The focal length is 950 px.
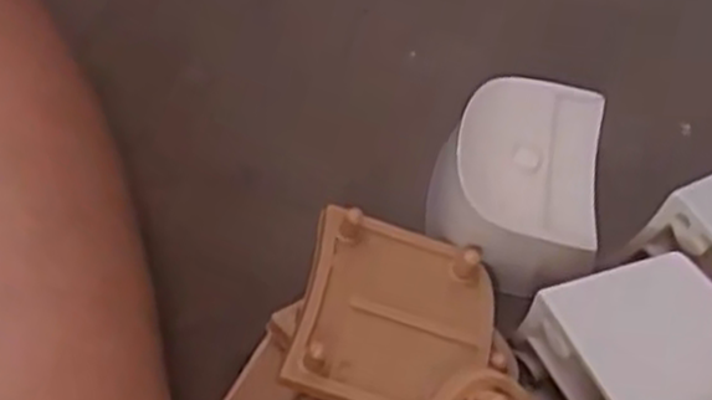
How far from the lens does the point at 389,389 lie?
0.238m

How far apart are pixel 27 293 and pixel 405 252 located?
0.108 metres

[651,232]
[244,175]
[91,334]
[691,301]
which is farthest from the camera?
[244,175]

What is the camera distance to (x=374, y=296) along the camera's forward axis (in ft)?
0.827

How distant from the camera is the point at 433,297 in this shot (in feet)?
0.842

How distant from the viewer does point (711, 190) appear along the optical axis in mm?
242

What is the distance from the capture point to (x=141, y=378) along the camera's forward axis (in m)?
0.196

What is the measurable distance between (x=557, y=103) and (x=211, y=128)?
127mm

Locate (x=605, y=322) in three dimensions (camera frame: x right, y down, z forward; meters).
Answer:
(0.058, 0.028, 0.227)

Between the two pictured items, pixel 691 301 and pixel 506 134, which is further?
pixel 506 134

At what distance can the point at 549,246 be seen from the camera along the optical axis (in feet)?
0.825

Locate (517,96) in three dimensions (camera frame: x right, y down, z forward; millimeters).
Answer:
(44, -29, 264)

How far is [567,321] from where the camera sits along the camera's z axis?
228 millimetres

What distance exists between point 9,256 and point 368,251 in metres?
0.100

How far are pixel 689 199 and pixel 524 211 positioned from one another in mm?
40

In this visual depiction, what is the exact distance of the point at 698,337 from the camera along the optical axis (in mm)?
227

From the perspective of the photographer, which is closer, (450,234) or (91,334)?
(91,334)

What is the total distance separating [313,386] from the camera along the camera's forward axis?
235 millimetres

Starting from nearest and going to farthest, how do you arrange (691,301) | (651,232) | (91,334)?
(91,334) → (691,301) → (651,232)

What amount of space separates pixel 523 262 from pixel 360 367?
55mm

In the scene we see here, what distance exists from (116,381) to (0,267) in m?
0.033

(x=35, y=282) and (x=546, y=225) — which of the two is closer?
(x=35, y=282)

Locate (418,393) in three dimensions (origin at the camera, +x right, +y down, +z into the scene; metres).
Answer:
(0.015, 0.047, 0.237)
